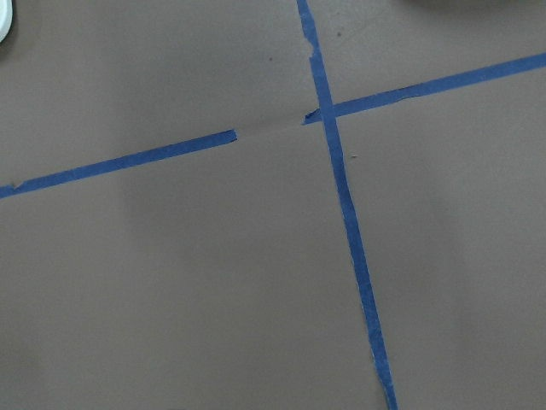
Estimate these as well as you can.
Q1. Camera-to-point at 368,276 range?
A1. 29 cm from the camera.

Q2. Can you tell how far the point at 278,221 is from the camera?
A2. Roughly 30 cm.

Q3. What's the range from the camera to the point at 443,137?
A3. About 29 cm.

